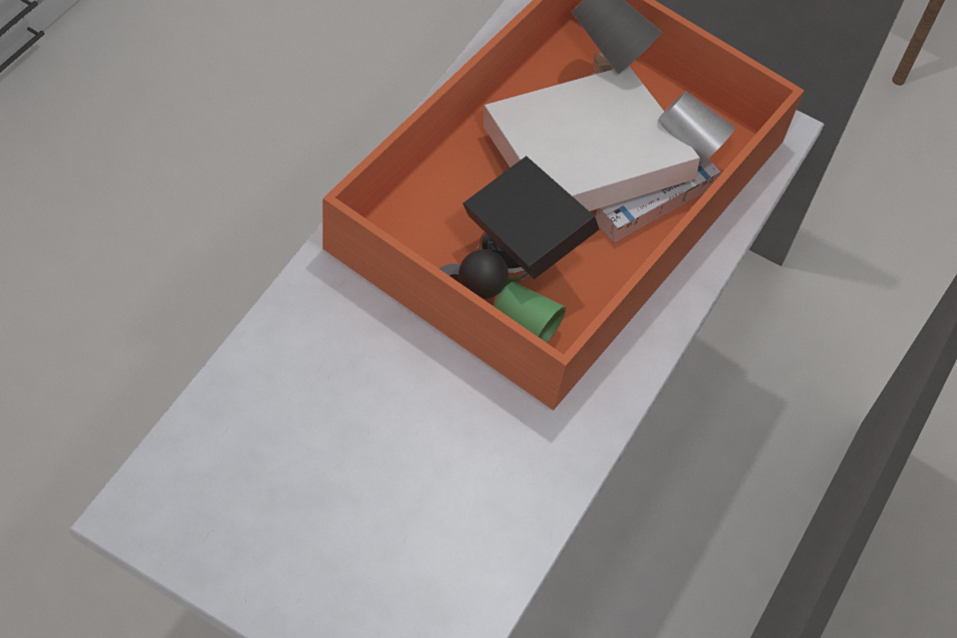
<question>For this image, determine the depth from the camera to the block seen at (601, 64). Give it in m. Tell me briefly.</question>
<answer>Roughly 2.33 meters from the viewpoint.</answer>
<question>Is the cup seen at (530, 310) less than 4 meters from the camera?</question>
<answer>yes</answer>
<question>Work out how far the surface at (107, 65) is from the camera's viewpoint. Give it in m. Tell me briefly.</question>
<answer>3.18 meters, roughly.</answer>
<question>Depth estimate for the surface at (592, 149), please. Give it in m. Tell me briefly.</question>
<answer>Maybe 2.16 meters.</answer>
